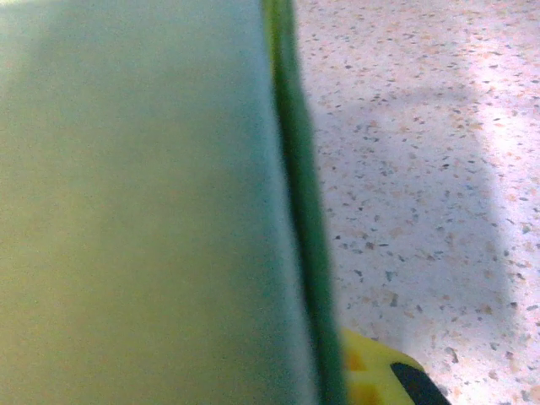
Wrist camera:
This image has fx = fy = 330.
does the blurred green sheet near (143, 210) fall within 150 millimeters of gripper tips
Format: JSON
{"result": true}

